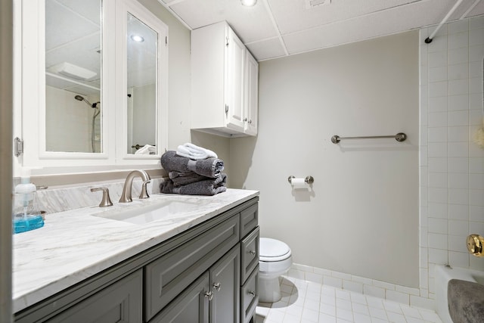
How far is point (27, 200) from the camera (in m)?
0.67
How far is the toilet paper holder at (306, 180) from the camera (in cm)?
194.0
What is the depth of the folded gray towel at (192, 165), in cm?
128.2
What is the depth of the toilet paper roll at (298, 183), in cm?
193.0
